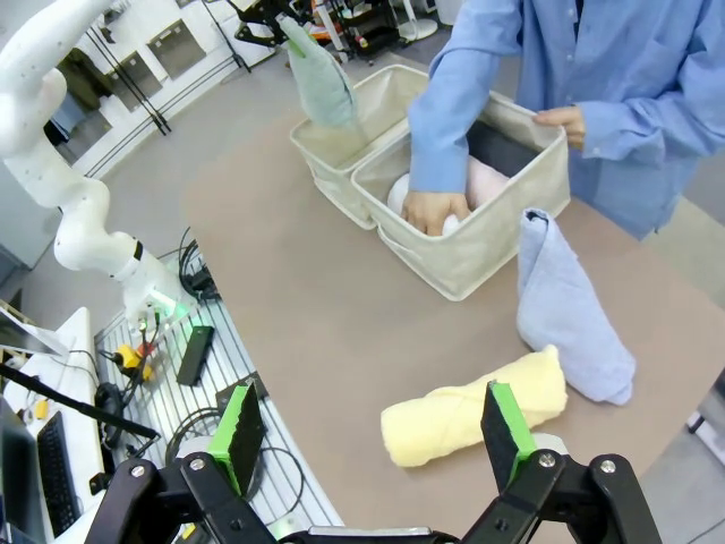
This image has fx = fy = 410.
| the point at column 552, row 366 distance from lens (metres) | 0.42 |
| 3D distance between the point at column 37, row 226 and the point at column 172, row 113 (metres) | 1.84 |
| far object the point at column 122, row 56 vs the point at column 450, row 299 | point at column 122, row 56 |
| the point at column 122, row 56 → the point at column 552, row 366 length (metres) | 4.24 |
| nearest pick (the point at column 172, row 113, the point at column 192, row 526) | point at column 192, row 526 |
